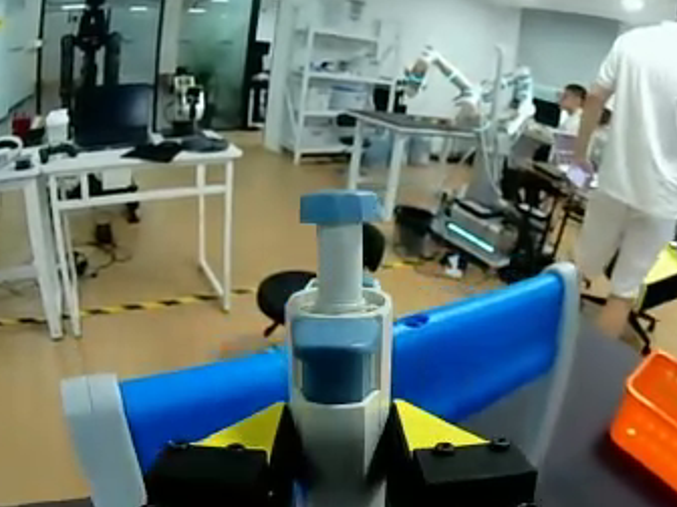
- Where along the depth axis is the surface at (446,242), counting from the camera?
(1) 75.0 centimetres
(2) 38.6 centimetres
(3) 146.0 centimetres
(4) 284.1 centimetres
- (4) 284.1 centimetres
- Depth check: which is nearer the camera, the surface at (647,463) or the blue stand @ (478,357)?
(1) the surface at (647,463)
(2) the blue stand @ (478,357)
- (2) the blue stand @ (478,357)
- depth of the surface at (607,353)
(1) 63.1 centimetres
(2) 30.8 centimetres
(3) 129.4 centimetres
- (1) 63.1 centimetres
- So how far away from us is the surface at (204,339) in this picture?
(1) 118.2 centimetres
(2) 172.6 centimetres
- (2) 172.6 centimetres
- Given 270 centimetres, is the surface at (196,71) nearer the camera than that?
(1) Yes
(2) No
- (2) No
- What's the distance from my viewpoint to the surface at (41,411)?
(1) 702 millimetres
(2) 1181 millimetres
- (2) 1181 millimetres
